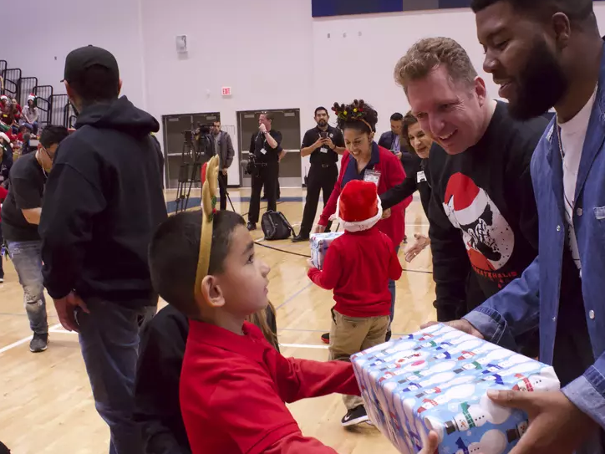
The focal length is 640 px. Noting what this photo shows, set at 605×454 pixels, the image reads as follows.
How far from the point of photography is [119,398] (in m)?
2.80

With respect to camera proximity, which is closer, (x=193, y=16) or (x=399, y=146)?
(x=399, y=146)

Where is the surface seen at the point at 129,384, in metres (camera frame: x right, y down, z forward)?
(-0.75, 0.68, 2.81)

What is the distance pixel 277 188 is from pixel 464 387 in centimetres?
1049

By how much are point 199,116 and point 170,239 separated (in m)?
17.6

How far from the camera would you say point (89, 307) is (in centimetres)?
276

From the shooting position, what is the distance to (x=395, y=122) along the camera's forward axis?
9.73m

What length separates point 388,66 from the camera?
53.8ft

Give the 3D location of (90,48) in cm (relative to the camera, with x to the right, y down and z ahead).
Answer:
(-91, -76, 282)

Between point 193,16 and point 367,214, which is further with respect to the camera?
point 193,16

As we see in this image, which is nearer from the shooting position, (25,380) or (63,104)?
(25,380)

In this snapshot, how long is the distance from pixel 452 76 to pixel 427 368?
1082 millimetres

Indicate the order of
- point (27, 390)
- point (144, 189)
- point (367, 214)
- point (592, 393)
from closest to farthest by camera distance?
point (592, 393) < point (144, 189) < point (367, 214) < point (27, 390)

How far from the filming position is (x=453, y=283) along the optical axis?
2.53 m

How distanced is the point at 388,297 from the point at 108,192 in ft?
5.41

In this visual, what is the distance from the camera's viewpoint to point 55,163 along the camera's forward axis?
2.69m

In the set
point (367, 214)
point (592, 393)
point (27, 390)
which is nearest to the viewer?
point (592, 393)

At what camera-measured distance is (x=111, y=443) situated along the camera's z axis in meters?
2.95

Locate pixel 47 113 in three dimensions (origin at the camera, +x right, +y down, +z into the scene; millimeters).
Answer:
(-7661, -3413, 19755)

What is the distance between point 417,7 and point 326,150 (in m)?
8.37

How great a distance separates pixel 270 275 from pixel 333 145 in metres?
2.61

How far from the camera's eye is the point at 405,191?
4.52m

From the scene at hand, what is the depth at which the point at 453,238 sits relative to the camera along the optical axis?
2.48m
